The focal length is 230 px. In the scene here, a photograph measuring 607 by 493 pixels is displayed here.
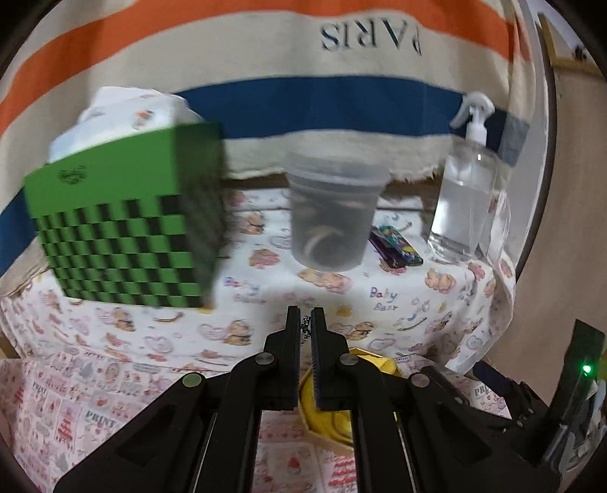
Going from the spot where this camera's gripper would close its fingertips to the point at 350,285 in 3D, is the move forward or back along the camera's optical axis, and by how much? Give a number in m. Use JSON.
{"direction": "forward", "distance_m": 0.074}

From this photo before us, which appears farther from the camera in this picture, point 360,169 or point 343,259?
point 343,259

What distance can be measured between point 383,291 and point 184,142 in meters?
0.203

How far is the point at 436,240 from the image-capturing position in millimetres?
269

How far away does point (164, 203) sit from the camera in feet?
0.387

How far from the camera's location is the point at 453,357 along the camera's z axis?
329 millimetres

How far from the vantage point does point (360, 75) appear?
0.177 meters

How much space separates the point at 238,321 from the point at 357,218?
143mm

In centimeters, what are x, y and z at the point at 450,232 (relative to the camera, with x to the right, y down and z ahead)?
(19.3, -2.7, 25.9)

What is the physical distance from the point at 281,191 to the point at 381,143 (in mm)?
129

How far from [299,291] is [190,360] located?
16.7 centimetres

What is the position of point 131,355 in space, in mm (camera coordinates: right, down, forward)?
(-226, 135, 225)

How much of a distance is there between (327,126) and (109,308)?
0.304 metres

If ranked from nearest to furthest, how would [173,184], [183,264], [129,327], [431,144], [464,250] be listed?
[173,184], [183,264], [129,327], [431,144], [464,250]

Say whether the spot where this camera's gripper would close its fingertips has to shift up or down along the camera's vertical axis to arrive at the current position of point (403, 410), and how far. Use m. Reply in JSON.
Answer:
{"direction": "down", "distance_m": 0.021}

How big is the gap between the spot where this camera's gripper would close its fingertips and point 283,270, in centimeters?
8.3

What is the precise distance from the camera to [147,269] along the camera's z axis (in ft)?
0.459

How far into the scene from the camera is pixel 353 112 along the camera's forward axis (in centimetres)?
20.6

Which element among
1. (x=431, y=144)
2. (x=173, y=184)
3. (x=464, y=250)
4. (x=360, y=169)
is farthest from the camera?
(x=464, y=250)

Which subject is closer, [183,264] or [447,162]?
[183,264]

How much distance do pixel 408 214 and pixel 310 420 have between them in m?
0.283

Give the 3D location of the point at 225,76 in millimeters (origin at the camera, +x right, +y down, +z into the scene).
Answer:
(-74, -171, 168)

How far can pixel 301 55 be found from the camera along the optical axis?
0.173 meters

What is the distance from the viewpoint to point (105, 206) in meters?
0.109

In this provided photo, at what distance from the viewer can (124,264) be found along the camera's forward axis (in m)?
0.135

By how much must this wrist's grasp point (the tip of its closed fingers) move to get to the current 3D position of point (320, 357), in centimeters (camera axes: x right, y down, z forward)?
(0.8, 0.8, -4.3)

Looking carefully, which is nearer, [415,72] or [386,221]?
[415,72]
